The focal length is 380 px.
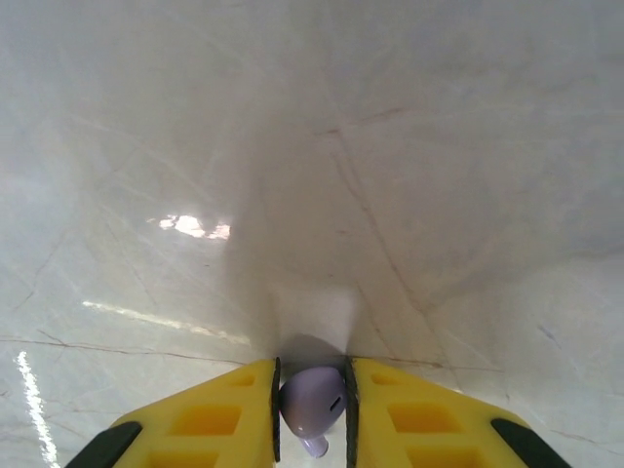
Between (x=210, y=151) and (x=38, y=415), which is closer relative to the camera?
(x=210, y=151)

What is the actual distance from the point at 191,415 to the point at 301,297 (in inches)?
1.22

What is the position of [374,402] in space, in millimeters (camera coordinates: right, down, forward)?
(12, 30, 69)

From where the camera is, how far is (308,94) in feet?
0.203

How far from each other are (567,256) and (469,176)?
0.083ft

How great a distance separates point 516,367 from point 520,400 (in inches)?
0.45

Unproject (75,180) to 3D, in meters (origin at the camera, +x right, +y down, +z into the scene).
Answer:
(-0.046, -0.011, 0.076)

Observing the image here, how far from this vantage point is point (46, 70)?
0.066m

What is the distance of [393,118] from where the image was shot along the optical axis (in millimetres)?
62

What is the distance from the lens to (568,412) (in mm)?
89

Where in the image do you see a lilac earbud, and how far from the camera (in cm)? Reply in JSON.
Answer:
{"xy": [310, 402], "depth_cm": 8.5}

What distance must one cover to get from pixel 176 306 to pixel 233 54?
0.187 feet

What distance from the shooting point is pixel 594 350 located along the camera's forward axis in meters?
0.080

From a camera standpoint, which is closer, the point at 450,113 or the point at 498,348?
the point at 450,113

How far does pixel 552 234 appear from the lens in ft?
0.224

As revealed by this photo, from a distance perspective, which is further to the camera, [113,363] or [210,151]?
[113,363]

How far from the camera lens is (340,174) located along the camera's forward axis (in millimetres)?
68

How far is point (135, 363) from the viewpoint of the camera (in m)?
0.102
